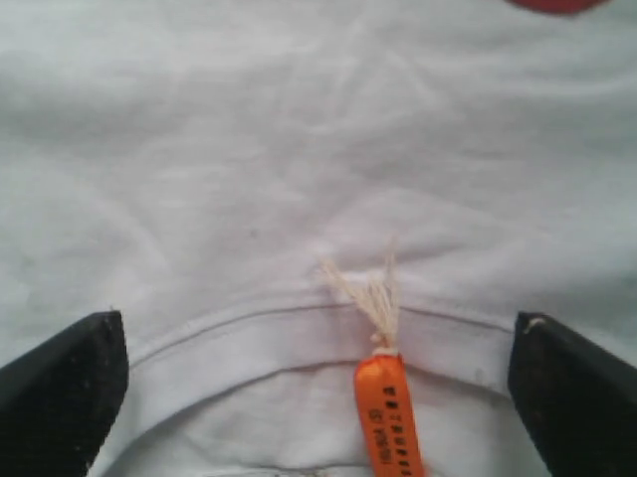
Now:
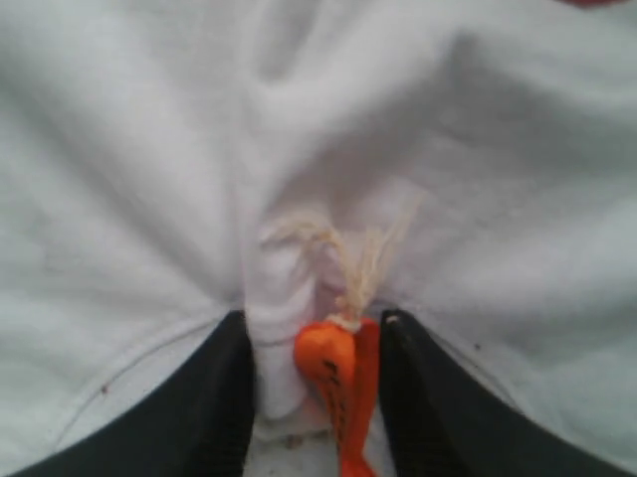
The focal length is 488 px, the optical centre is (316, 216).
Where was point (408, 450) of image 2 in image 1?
on the gripper
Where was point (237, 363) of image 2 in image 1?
on the gripper
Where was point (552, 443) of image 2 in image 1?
on the gripper
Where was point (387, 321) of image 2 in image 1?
on the gripper
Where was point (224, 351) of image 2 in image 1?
on the gripper
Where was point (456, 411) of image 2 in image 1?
on the gripper
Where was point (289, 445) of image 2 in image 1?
out of view
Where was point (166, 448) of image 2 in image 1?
on the gripper
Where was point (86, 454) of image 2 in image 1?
on the gripper
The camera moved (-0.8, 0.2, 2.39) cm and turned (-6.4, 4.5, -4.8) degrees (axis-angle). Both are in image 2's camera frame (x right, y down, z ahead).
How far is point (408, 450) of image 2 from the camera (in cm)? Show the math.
Match in image 1: it moves with the camera, so can't triangulate
Depth ~ 9.3 cm
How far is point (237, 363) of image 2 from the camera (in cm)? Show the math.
Match in image 1: it moves with the camera, so can't triangulate
Depth ~ 9.5 cm
